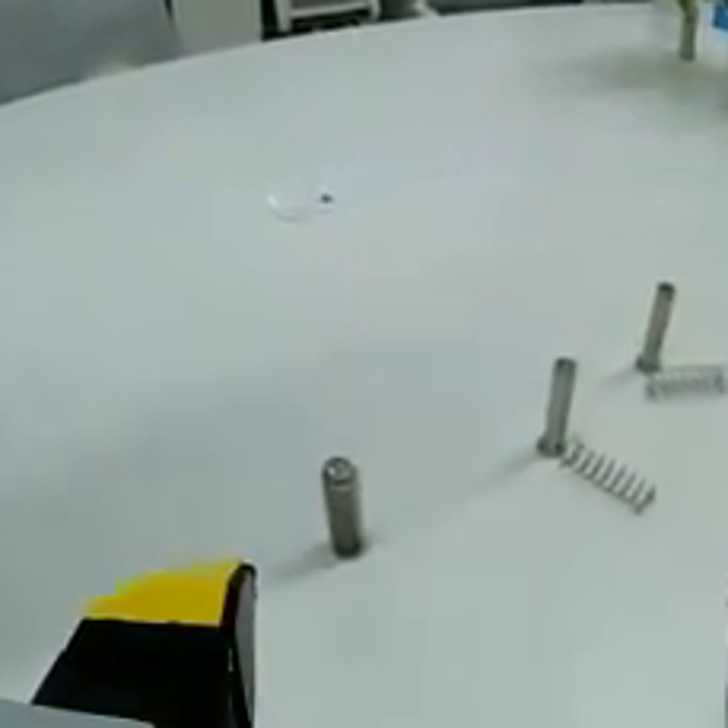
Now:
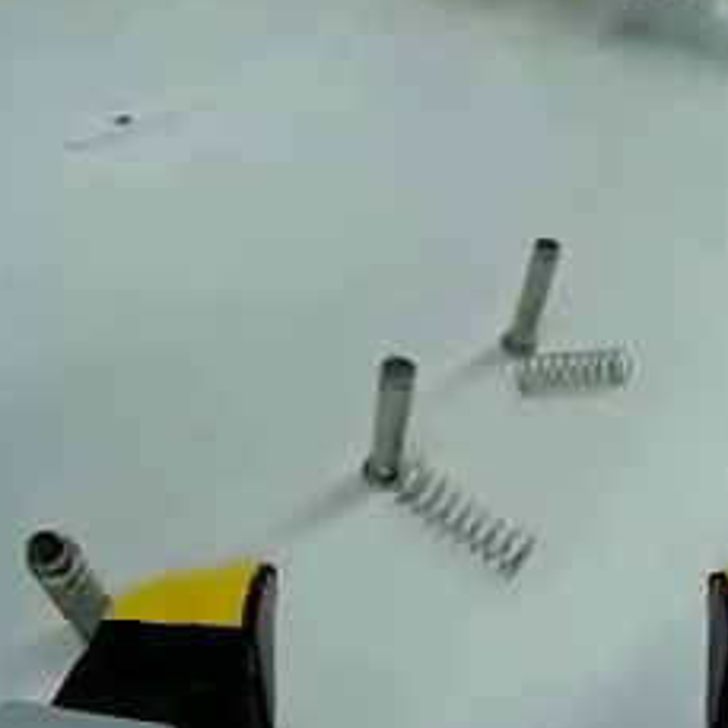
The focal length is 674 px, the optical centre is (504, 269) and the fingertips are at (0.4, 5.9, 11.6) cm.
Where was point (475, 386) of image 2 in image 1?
[615, 391]
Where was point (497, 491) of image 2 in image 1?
[632, 459]
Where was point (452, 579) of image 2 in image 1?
[598, 516]
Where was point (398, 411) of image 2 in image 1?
[564, 401]
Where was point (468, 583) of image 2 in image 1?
[609, 519]
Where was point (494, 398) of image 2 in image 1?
[630, 400]
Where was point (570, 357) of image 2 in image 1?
[686, 372]
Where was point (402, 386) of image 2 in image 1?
[567, 380]
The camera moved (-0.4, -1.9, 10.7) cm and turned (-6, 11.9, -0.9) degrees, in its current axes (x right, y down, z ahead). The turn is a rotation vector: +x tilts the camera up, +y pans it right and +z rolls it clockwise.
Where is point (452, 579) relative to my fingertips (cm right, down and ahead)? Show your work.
Match in image 1: (598, 516)
Lens distortion: large, but it mostly cancels out here
Without the rotation = (598, 516) rotated by (6, -11.9, 0.9) degrees = (453, 437)
Parallax in y = 437 - 579 = -142 px
Pixels from centre = 437 - 269 = 168 px
Depth = (focal length * move down - pixels from centre * move ahead) / parallax = (674 * (-1.9) - 168 * 10.7) / (-142) = (-1280.6 - 1797.6) / (-142) = -3078.2 / (-142) = 21.7 cm
Right of the camera ≈ -1.8 cm
Down from the camera ≈ 10.8 cm
Offset = (right, down, depth) - fingertips = (-1.8, 10.8, 21.7) - (0.4, 5.9, 11.6) = (-2.2, 4.9, 10.1) cm
Would closing now pinch that exact spot? no
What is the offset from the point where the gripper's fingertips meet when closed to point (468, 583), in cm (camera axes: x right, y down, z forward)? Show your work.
Match in image 1: (609, 519)
Lens distortion: large, but it mostly cancels out here
Without the rotation = (609, 519) rotated by (6, -11.9, 0.9) degrees = (464, 440)
Parallax in y = 440 - 583 = -143 px
Pixels from centre = 440 - 269 = 171 px
Depth = (focal length * move down - pixels from centre * move ahead) / parallax = (674 * (-1.9) - 171 * 10.7) / (-143) = (-1280.6 - 1829.7) / (-143) = -3110.3 / (-143) = 21.8 cm
Right of the camera ≈ -1.2 cm
Down from the camera ≈ 11.1 cm
Offset = (right, down, depth) - fingertips = (-1.2, 11.1, 21.8) - (0.4, 5.9, 11.6) = (-1.6, 5.2, 10.2) cm
Would closing now pinch that exact spot? no
